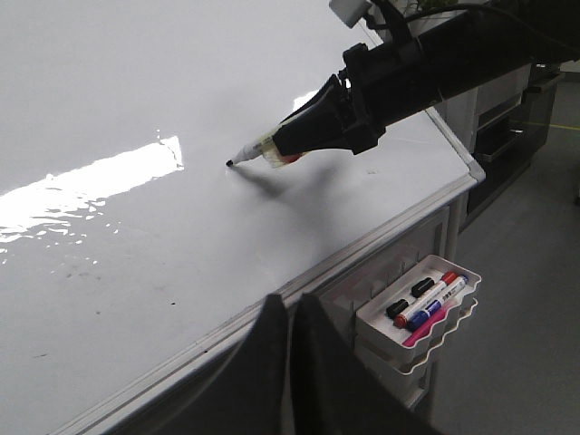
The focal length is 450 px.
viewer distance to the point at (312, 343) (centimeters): 8.7
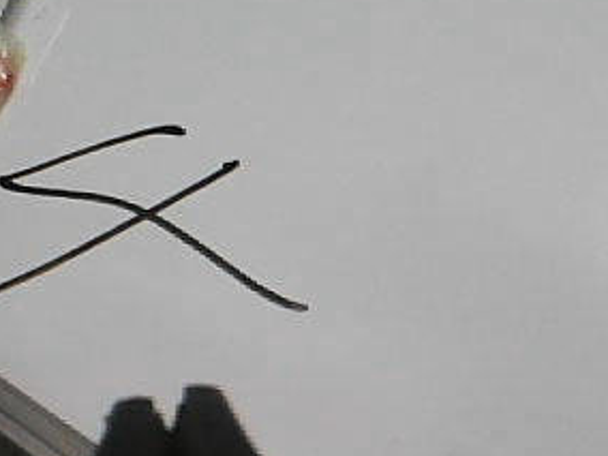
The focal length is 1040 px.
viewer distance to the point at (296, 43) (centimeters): 43.7
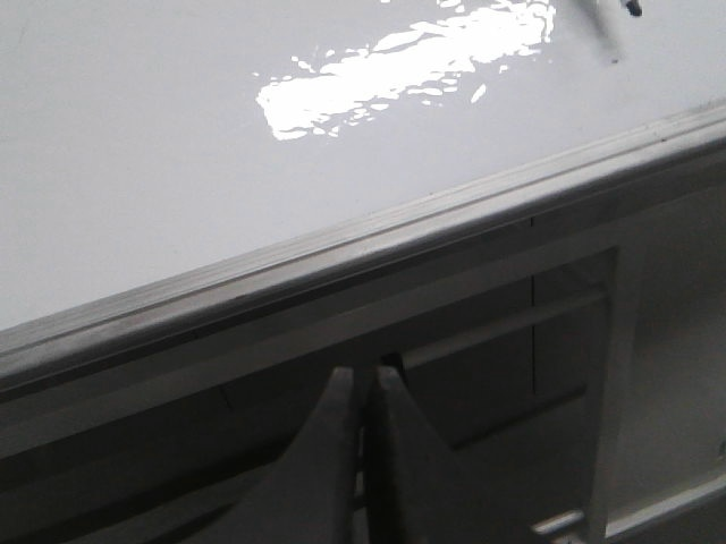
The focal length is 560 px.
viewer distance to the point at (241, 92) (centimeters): 24.9
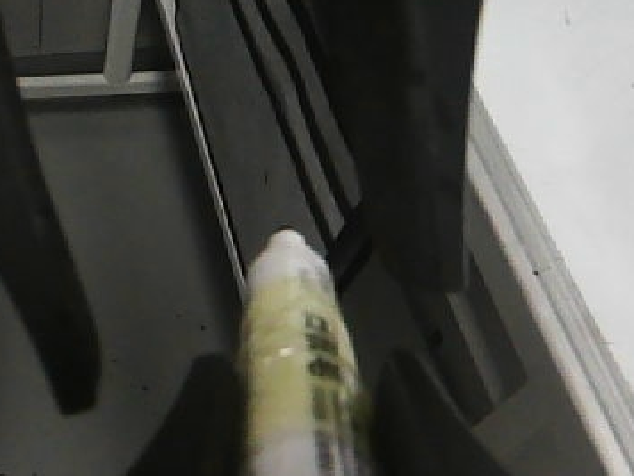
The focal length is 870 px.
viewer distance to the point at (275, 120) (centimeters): 63.9
